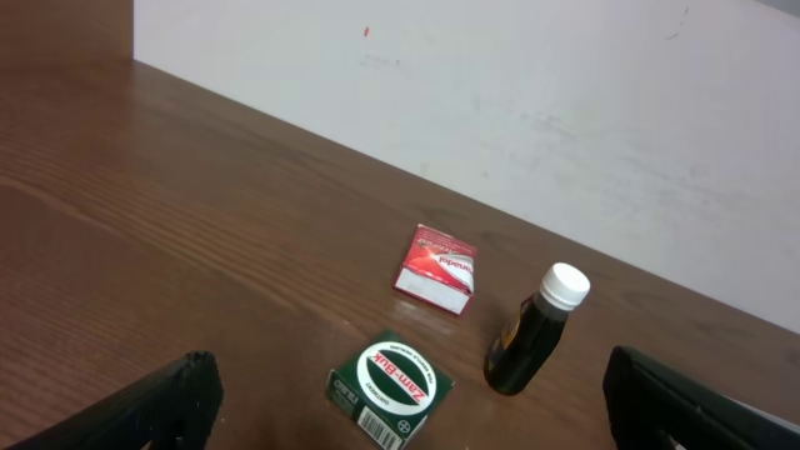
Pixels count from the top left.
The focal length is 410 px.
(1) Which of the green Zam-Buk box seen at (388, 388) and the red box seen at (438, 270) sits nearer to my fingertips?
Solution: the green Zam-Buk box
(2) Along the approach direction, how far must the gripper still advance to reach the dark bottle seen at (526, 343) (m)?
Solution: 0.159 m
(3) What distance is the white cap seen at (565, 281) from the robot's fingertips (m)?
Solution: 0.213 m
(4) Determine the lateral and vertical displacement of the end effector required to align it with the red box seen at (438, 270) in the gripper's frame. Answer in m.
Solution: 0.031 m to the right, 0.128 m down
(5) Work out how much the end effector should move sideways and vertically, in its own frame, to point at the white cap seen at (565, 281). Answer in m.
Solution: 0.111 m to the right, 0.084 m down
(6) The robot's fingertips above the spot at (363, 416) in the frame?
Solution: yes
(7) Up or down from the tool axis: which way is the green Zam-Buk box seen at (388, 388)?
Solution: down
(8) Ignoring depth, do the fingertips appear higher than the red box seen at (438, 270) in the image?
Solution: no
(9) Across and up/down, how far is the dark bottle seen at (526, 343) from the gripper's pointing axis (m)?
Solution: 0.091 m to the right, 0.136 m down
